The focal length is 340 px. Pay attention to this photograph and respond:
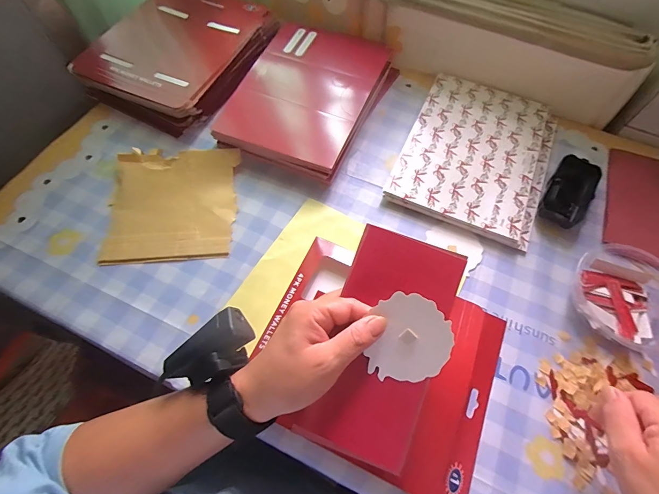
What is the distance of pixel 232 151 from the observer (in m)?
0.455

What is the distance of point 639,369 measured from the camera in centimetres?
35.0

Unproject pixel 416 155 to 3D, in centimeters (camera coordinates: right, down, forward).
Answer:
(11.9, -12.6, 46.2)

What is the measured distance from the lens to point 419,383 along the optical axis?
0.873 feet

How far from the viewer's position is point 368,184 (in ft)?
1.506

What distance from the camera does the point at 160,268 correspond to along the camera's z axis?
39.0 centimetres

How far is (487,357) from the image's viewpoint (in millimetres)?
356

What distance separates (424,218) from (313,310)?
0.762 feet

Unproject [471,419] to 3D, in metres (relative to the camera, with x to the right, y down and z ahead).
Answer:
(0.140, 0.169, 0.329)

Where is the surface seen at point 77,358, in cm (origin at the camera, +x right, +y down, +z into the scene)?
(-59.3, 26.3, 80.6)

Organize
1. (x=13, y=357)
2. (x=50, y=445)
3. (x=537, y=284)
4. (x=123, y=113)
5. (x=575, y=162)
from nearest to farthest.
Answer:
1. (x=50, y=445)
2. (x=537, y=284)
3. (x=575, y=162)
4. (x=123, y=113)
5. (x=13, y=357)

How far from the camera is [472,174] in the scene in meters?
0.450

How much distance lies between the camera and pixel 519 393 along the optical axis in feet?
1.115

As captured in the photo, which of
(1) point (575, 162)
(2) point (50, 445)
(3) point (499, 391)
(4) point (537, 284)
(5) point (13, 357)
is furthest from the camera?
(5) point (13, 357)

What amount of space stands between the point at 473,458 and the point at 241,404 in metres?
0.226

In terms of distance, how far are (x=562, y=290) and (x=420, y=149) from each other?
25.0 cm

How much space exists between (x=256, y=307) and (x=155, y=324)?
0.358 feet

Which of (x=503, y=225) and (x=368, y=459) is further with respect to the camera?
(x=503, y=225)

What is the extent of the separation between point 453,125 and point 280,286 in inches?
13.49

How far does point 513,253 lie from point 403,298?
0.758ft

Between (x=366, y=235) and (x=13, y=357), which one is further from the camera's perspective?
(x=13, y=357)

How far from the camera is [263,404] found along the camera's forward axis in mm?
239

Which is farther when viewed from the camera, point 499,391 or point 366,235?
point 499,391
